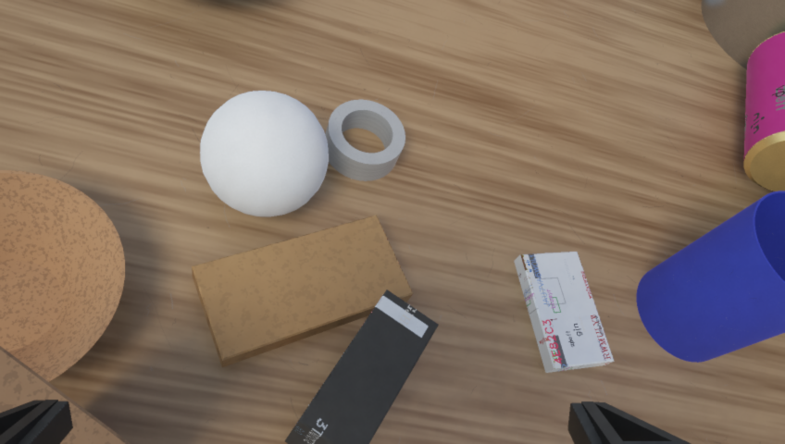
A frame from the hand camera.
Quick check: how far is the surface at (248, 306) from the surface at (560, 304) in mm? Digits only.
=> 178
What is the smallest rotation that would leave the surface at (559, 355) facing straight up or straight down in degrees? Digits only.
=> 0
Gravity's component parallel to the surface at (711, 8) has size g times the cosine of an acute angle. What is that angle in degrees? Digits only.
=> 3
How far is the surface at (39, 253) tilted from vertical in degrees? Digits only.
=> 46
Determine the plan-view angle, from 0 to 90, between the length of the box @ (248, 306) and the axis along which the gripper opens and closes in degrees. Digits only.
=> 25
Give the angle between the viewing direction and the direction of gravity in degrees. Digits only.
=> 32
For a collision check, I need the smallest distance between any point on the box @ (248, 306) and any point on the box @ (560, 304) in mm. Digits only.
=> 74
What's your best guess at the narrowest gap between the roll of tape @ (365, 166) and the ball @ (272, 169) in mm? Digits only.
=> 14
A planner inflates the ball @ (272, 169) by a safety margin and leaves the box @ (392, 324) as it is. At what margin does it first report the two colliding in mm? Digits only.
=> 67
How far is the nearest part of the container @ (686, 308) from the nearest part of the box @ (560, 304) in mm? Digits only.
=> 37
